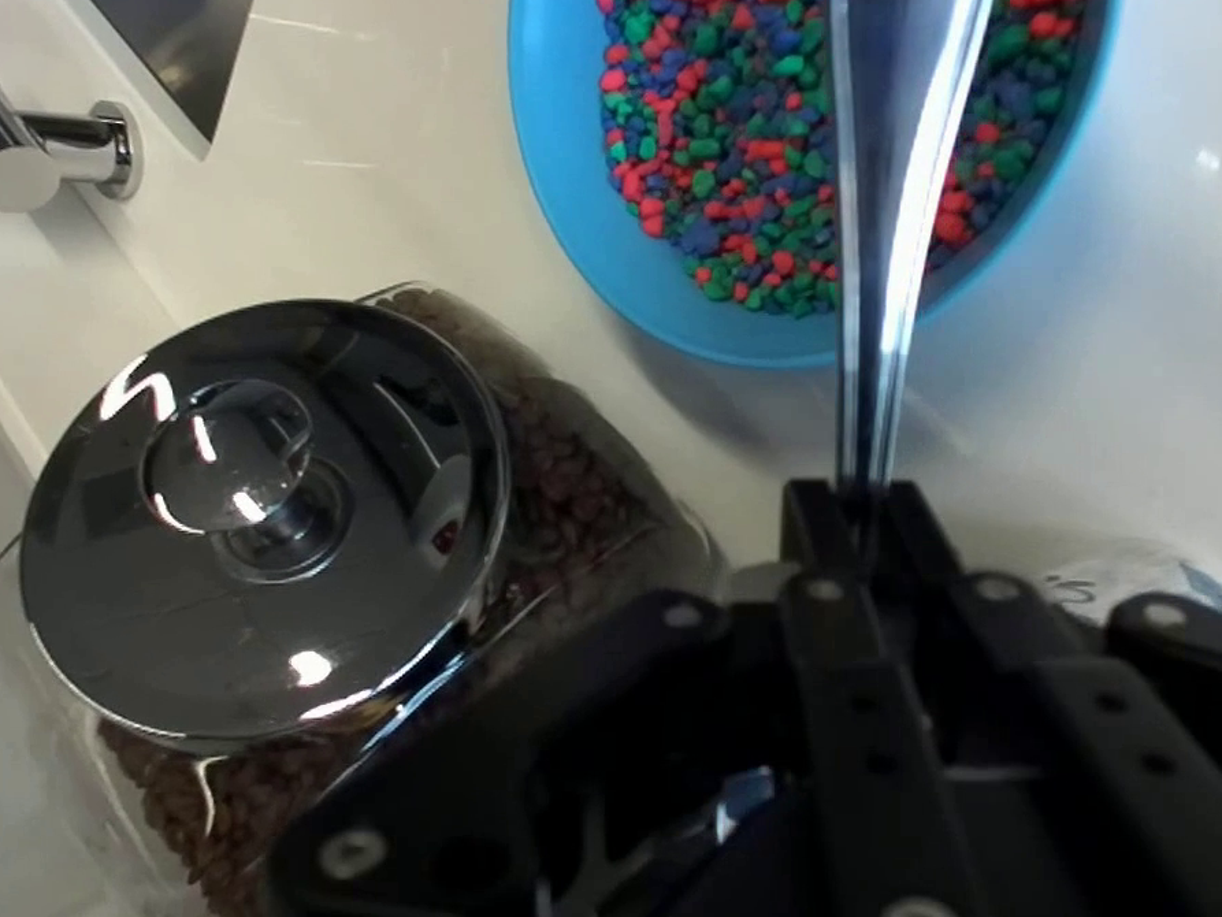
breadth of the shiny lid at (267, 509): 12.7 cm
